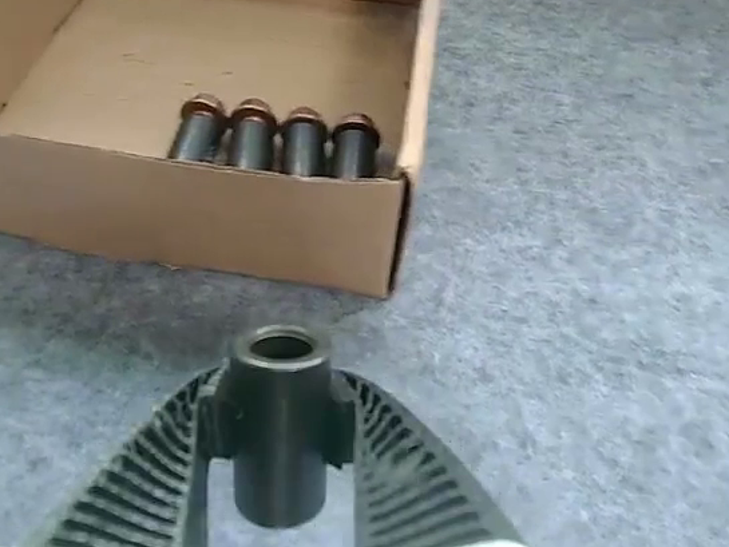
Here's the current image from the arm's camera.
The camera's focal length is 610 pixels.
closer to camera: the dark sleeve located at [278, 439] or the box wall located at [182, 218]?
The dark sleeve

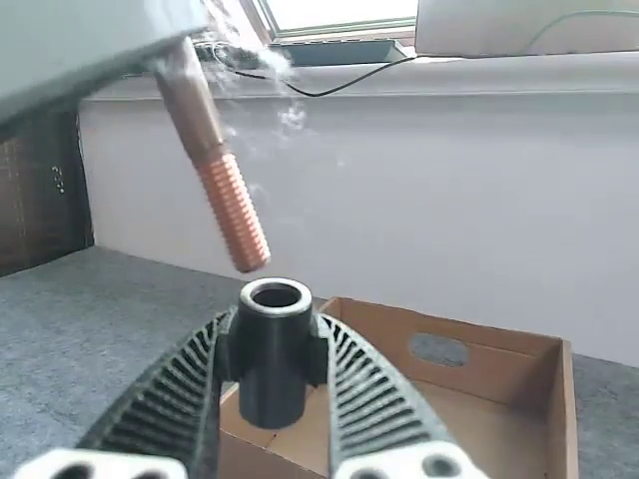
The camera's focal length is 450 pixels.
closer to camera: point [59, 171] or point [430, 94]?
Point [430, 94]

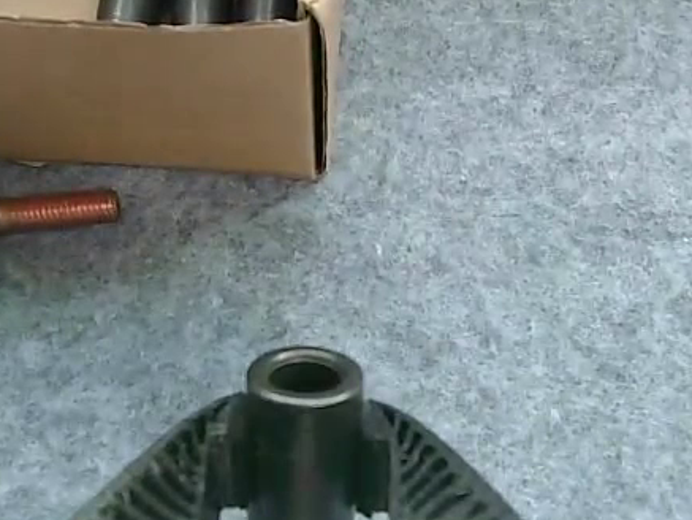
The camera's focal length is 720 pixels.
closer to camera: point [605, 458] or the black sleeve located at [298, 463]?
The black sleeve located at [298, 463]

